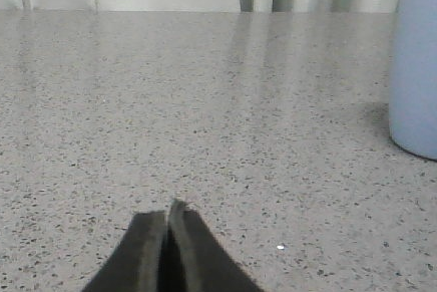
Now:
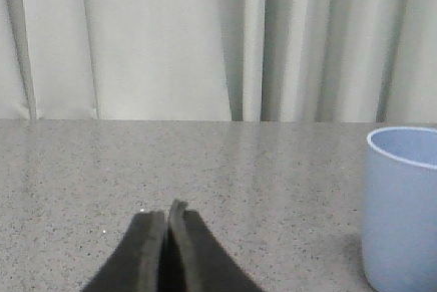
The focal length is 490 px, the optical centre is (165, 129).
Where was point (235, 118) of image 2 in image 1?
[244, 7]
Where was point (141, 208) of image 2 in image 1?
[145, 82]
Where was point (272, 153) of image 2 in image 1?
[285, 37]
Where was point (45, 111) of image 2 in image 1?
[39, 0]
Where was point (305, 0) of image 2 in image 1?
out of view
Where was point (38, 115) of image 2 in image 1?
[32, 5]
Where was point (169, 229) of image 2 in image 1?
on the gripper
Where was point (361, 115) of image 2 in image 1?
[381, 5]
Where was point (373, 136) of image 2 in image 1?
out of view
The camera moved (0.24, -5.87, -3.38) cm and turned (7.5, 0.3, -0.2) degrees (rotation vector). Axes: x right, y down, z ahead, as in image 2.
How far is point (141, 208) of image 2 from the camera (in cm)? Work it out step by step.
In image 1: (145, 82)
Lens distortion: small
Corrected for the turn = (145, 82) rotated by (-7.5, -0.3, 0.2) degrees = (143, 146)
Parallax in y = 146 - 208 = -62 px
Pixels from centre = 146 - 129 = 17 px
Depth = (focal length × move down - pixels from centre × move ahead) / parallax = (490 × (-5.87) - 17 × (-3.38)) / (-62) = (-2876.3 - (-57.46)) / (-62) = -2818.84 / (-62) = 45.5 cm
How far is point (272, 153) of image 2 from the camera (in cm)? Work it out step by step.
In image 1: (285, 37)
Lens distortion: small
Corrected for the turn = (285, 37) rotated by (-7.5, -0.3, 0.2) degrees = (281, 103)
Parallax in y = 103 - 153 = -50 px
Pixels from centre = 103 - 129 = -26 px
Depth = (focal length × move down - pixels from centre × move ahead) / parallax = (490 × (-5.87) - (-26) × (-3.38)) / (-50) = (-2876.3 - 87.88) / (-50) = -2964.18 / (-50) = 59.3 cm
